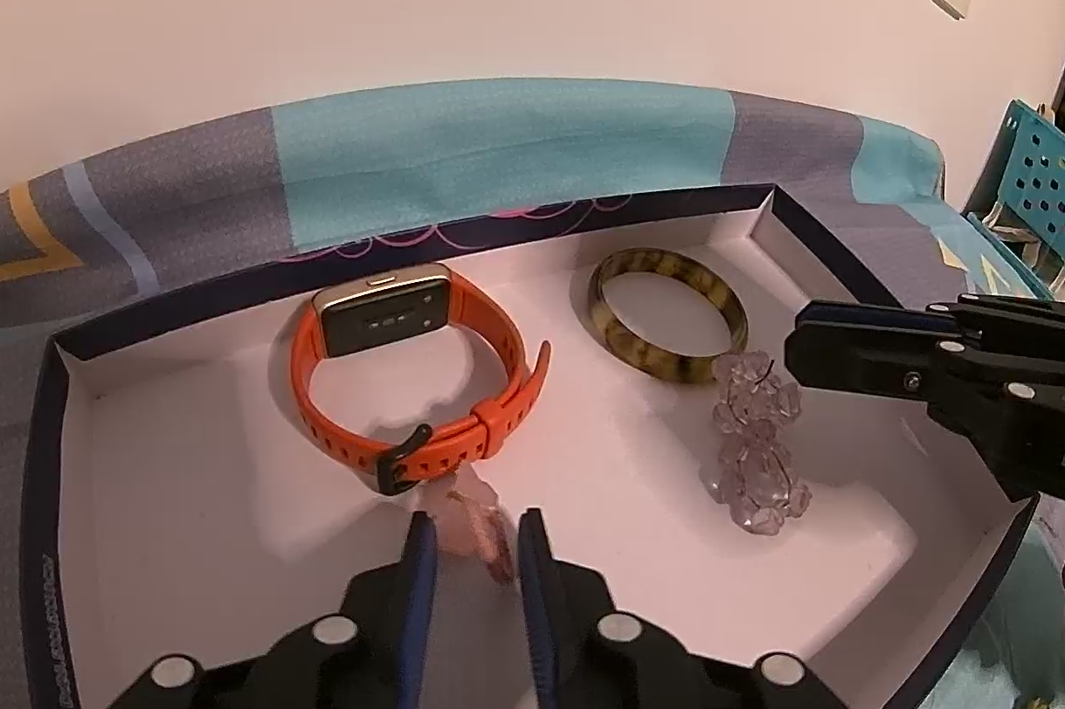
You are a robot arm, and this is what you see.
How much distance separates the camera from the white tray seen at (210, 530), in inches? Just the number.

4.9

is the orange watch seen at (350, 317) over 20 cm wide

no

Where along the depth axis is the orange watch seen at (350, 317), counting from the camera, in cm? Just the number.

15.4

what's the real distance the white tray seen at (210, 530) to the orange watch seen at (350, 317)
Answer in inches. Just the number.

2.9

